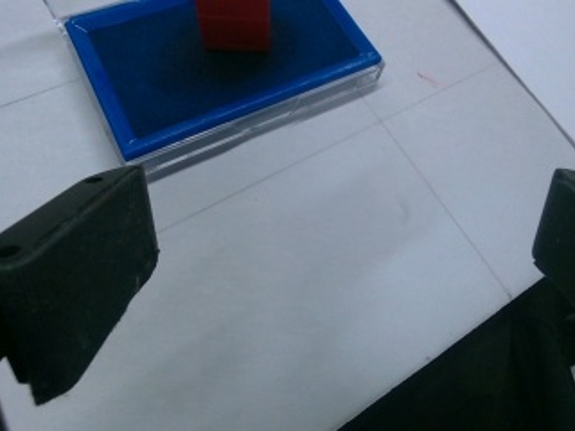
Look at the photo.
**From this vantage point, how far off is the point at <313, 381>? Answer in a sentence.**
The point at <313, 381> lies at roughly 6.1 in from the camera.

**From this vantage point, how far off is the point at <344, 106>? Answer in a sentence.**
The point at <344, 106> lies at roughly 8.0 in from the camera.

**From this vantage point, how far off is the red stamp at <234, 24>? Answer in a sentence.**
The red stamp at <234, 24> lies at roughly 7.1 in from the camera.

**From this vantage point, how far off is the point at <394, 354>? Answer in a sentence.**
The point at <394, 354> lies at roughly 6.3 in from the camera.

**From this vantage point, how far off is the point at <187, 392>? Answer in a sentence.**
The point at <187, 392> lies at roughly 6.0 in from the camera.

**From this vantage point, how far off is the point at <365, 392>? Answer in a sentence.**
The point at <365, 392> lies at roughly 6.1 in from the camera.

